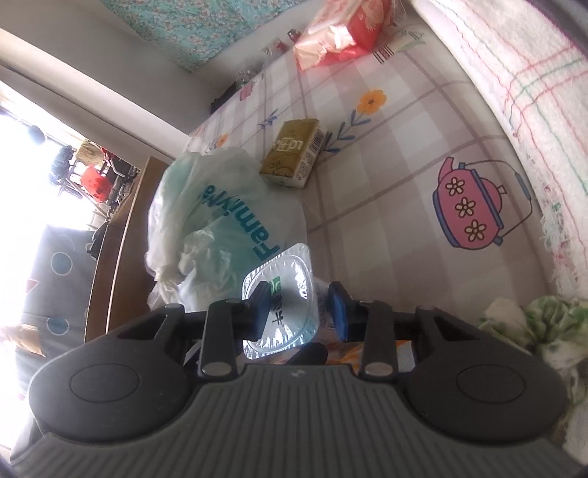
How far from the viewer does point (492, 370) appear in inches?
1.88

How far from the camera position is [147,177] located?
0.41m

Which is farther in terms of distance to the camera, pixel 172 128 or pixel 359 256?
pixel 172 128

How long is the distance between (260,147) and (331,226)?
210 millimetres

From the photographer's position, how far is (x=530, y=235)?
125 mm

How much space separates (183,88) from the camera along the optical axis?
173.0 centimetres

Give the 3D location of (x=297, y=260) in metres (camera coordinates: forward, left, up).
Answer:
(0.128, 0.000, -0.017)

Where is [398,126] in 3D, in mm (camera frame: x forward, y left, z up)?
(228, -92, 89)

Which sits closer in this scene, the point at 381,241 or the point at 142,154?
the point at 381,241

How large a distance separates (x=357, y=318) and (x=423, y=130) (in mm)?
186

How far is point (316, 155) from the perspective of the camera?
28.9 centimetres

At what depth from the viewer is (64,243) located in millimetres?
1866

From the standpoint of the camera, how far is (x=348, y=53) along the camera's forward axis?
0.998ft

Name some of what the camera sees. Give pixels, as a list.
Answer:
- cardboard box wall [121,235]

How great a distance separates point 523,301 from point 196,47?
214.1 centimetres

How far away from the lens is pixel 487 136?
0.17 meters

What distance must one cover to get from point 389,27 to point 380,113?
0.554ft
